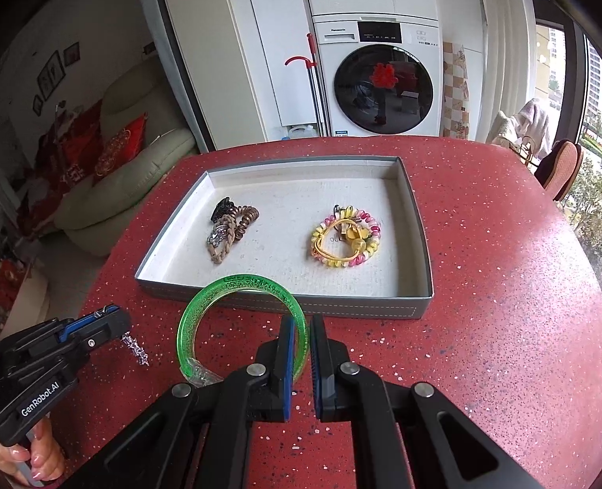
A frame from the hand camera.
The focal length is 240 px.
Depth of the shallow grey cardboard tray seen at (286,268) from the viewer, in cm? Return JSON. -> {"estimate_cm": 23.7}
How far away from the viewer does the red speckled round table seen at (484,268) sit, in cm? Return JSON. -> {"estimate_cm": 19.6}
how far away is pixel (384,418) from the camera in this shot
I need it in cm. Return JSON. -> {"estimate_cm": 5.2}
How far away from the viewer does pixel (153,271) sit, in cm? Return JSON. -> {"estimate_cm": 24.9}
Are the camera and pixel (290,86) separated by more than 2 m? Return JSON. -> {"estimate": false}
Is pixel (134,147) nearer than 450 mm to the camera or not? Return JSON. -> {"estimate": false}
